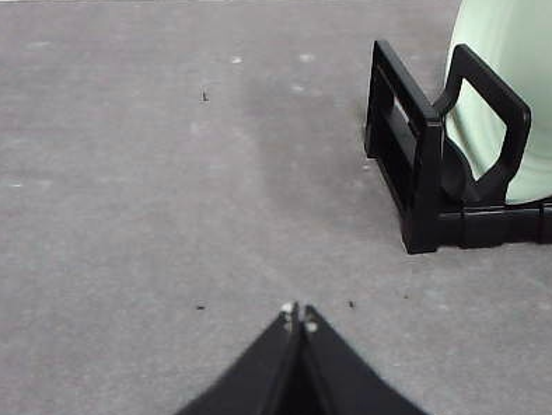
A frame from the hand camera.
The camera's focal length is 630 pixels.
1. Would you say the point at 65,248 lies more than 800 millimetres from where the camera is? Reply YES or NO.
NO
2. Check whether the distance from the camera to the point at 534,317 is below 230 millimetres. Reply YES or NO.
NO
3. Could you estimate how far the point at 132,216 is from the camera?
369 millimetres
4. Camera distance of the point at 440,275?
325 millimetres
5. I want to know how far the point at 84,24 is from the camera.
651 millimetres
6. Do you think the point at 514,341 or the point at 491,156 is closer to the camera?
the point at 514,341
